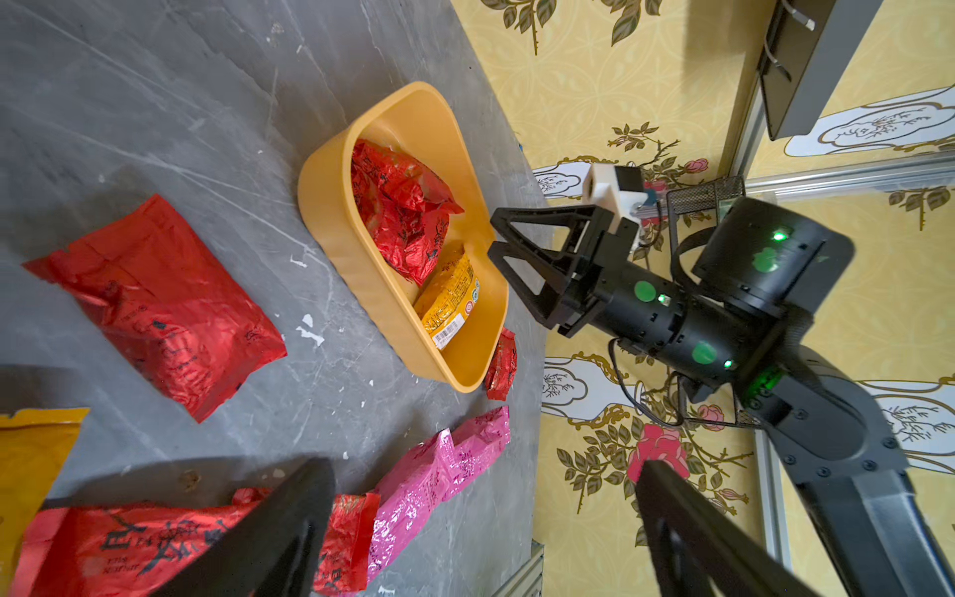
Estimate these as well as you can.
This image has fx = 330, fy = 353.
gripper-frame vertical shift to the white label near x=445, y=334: 4.4 inches down.
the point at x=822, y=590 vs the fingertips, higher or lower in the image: Lower.
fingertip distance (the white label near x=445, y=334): 10.3 inches.
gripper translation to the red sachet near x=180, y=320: 5.4 inches to the left / 0.3 inches up / 2.6 inches forward.
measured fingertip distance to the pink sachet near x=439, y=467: 9.6 inches.
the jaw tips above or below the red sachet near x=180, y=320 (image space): Below.
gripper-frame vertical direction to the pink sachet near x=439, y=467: Down.
